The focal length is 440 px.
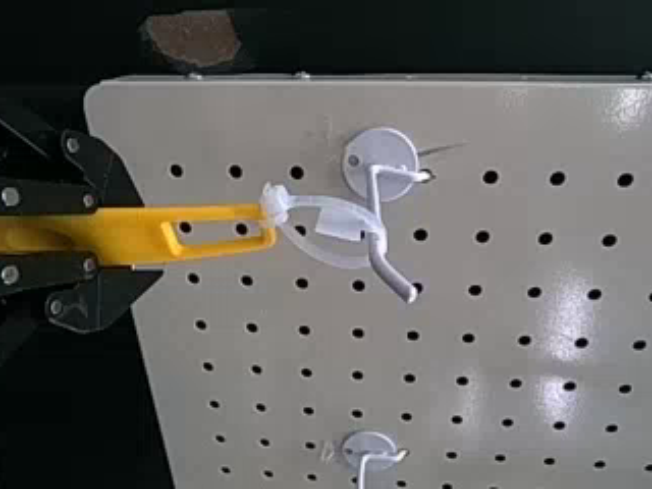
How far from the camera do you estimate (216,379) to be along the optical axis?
0.863 ft

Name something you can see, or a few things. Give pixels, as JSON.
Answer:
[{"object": "hook", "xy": [392, 267]}, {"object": "yellow handle", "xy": [225, 212]}]

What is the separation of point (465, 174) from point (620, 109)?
67 millimetres

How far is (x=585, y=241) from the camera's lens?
20.2 centimetres

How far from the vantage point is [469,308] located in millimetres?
223

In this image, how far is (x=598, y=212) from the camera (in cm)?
19.5

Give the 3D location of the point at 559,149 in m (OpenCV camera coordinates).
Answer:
(0.101, -0.041, 0.186)

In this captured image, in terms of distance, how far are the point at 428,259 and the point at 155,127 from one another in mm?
143

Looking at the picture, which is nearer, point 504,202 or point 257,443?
point 504,202

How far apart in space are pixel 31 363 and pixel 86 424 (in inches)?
2.37

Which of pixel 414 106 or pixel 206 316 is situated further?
pixel 206 316

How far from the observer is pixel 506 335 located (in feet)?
0.745

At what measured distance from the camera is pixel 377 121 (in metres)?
0.191

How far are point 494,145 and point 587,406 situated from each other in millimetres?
161

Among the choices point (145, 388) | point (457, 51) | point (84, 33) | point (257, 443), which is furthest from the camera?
point (145, 388)

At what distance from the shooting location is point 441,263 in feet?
0.705

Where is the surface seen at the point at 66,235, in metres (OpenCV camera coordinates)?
(-0.076, -0.003, 0.131)

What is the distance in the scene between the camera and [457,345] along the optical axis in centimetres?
23.3
